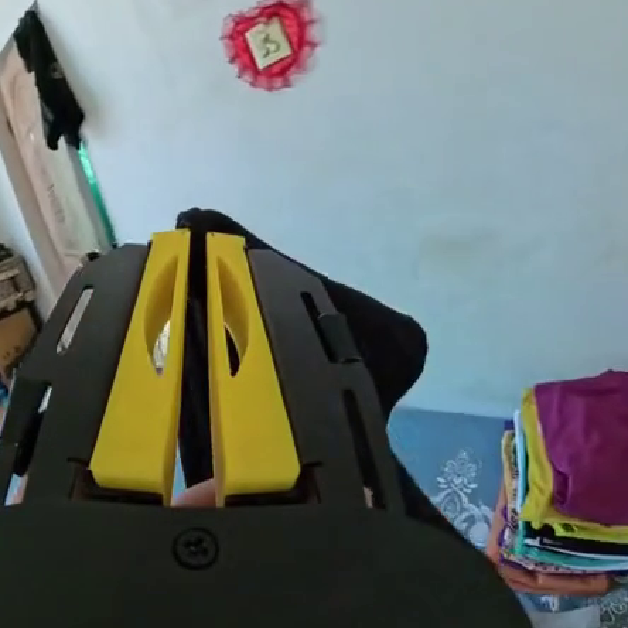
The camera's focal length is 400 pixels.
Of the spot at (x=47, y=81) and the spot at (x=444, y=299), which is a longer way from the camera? I think the spot at (x=47, y=81).
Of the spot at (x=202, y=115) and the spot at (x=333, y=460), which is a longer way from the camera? I think the spot at (x=202, y=115).
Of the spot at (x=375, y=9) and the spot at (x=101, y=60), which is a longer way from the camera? I think the spot at (x=101, y=60).
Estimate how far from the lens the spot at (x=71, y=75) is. About 108.2 centimeters.
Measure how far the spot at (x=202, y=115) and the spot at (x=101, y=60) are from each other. Around 48.5 centimeters, point to point.
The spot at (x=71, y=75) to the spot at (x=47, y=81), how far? Around 9.6 centimeters, point to point.
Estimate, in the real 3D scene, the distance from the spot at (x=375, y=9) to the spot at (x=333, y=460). Approximately 84.5 centimeters.
